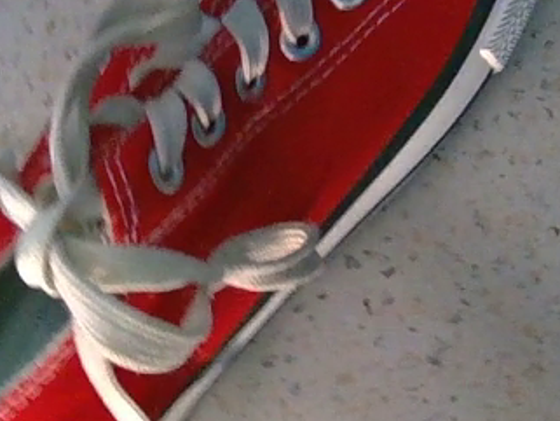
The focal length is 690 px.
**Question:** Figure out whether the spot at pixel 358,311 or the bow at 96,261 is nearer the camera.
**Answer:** the bow at 96,261

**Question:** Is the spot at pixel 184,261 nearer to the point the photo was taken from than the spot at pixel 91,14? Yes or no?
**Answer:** yes

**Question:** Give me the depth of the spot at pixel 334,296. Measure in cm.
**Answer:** 18.0 centimetres

